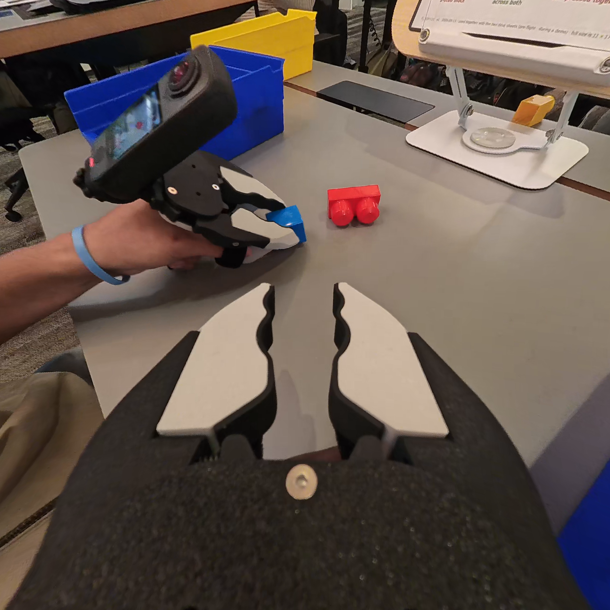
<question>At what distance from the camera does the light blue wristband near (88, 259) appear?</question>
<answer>21.9 cm.</answer>
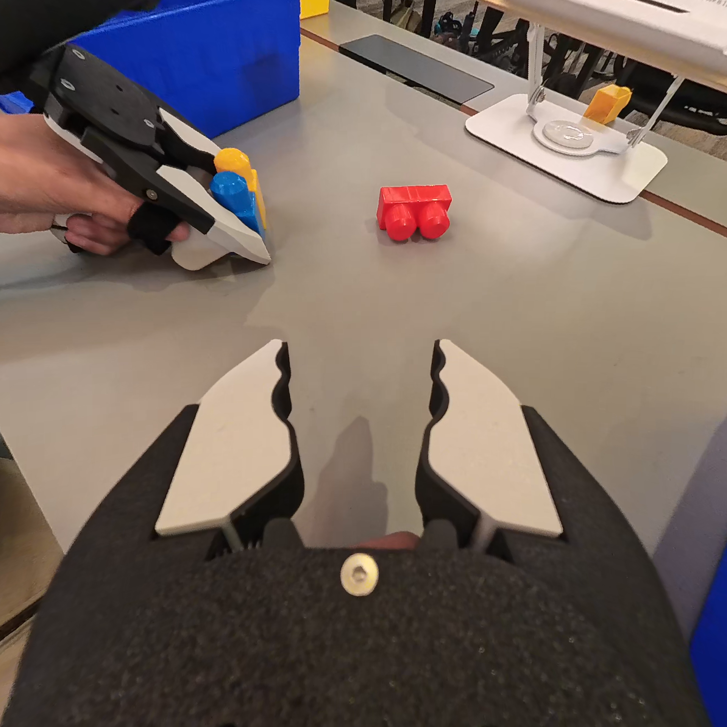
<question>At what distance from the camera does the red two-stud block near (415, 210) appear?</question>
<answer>28.0 cm.</answer>
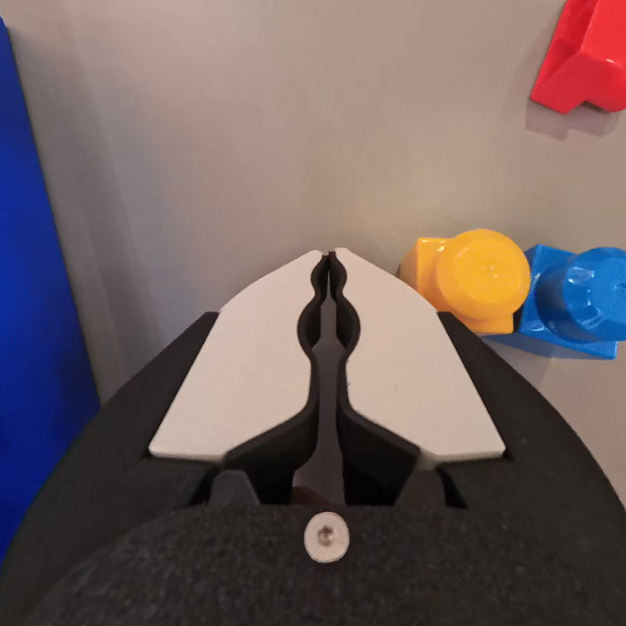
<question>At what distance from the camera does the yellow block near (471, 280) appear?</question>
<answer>10.2 cm.</answer>
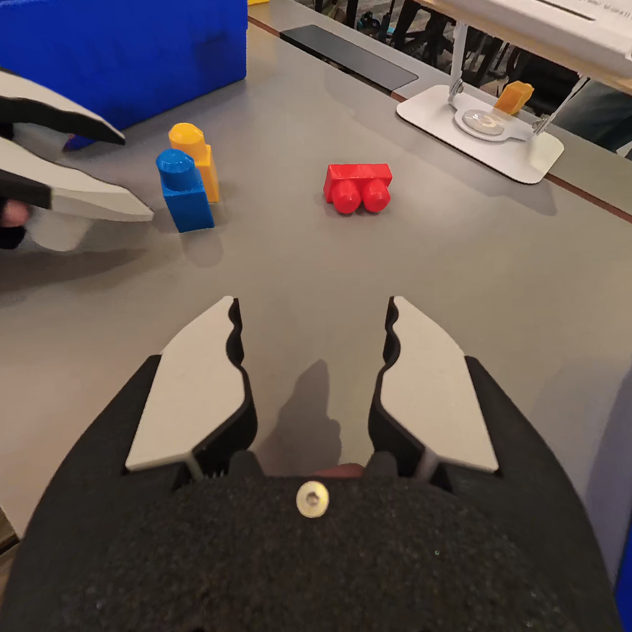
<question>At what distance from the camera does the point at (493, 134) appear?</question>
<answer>38.0 cm.</answer>
